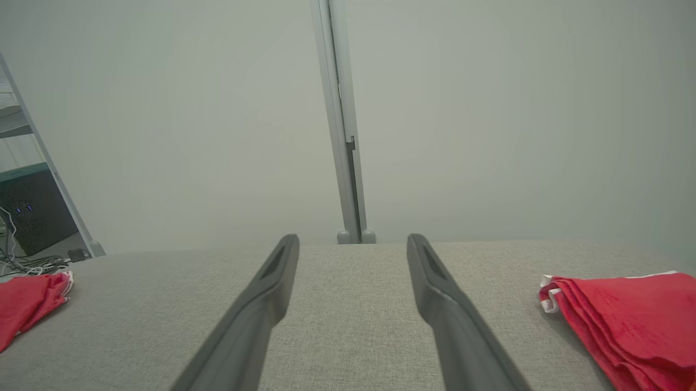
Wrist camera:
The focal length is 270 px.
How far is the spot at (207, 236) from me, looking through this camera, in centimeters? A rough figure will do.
Looks like 86 centimeters.
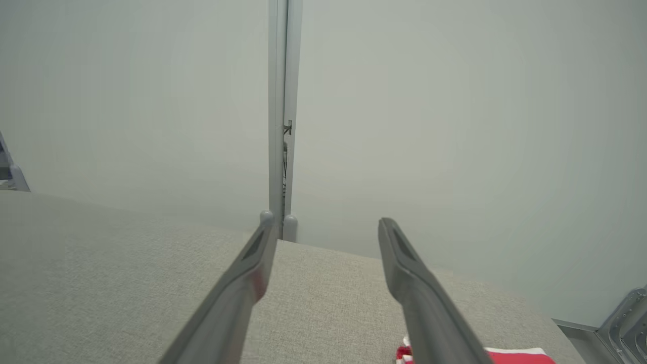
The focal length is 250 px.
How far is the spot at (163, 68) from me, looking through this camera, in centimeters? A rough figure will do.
Looks like 59 centimeters.
